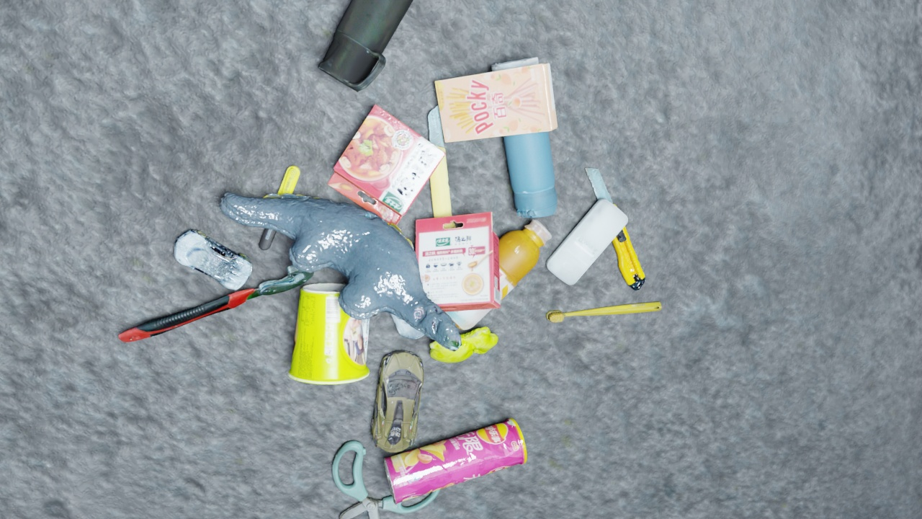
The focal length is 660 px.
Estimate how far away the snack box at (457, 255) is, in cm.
91.2
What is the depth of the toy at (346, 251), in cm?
86.8
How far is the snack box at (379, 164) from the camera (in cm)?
88.7
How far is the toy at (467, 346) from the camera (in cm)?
98.2
